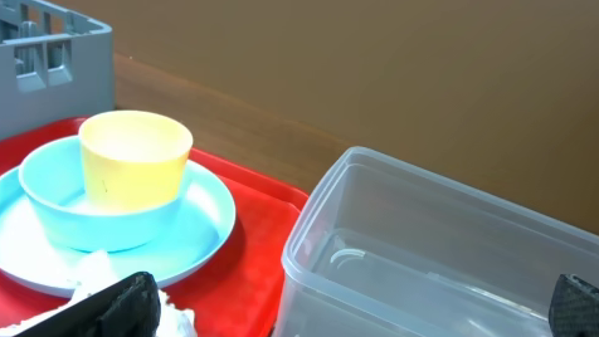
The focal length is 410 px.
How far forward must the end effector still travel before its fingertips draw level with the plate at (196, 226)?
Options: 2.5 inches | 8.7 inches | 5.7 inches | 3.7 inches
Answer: 8.7 inches
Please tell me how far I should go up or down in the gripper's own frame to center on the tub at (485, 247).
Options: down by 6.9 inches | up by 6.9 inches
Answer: down by 6.9 inches
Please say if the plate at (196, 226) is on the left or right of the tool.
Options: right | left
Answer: left
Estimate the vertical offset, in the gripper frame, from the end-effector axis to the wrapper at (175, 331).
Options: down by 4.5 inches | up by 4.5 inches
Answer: down by 4.5 inches
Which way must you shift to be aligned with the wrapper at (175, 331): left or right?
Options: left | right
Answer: left
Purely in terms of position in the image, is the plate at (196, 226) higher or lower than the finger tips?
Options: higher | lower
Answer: higher
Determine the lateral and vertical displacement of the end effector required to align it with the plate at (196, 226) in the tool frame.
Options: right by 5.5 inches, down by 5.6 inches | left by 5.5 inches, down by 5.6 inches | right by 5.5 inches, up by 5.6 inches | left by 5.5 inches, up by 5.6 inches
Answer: left by 5.5 inches, down by 5.6 inches
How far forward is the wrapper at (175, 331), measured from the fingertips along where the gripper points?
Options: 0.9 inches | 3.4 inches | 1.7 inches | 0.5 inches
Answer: 3.4 inches
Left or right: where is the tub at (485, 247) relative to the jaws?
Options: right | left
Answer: right
